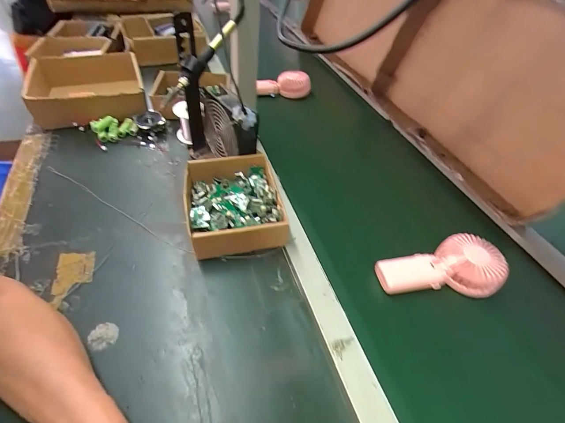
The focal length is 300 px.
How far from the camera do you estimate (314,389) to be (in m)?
0.326

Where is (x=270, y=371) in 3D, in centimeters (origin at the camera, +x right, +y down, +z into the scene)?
(-1.3, 18.2, 33.8)

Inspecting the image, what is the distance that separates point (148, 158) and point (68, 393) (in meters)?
0.409

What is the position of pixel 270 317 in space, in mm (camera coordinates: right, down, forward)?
(-15, 135, 379)

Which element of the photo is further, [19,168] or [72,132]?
[72,132]

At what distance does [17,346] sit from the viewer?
0.272 m

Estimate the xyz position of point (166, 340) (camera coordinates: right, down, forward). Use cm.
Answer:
(-13.6, 15.2, 34.8)

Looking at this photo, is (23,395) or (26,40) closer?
(23,395)

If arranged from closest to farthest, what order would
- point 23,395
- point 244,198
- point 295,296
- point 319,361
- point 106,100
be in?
point 23,395 → point 319,361 → point 295,296 → point 244,198 → point 106,100

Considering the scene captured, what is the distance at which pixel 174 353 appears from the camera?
0.339m

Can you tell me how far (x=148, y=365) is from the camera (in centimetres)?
32.8

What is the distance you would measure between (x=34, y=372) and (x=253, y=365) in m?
0.204

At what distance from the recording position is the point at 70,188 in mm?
490

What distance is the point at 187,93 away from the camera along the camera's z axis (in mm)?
513

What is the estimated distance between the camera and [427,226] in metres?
0.625

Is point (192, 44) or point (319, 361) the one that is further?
point (192, 44)

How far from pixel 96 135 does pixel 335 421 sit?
24.04 inches

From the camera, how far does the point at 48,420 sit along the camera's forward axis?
252mm

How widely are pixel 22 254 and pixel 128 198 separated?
0.504 feet

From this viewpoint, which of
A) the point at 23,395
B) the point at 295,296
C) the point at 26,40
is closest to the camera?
the point at 23,395

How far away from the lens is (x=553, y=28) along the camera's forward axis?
1.571 ft

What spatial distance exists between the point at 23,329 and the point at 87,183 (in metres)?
0.288

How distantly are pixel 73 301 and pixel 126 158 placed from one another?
28.7cm
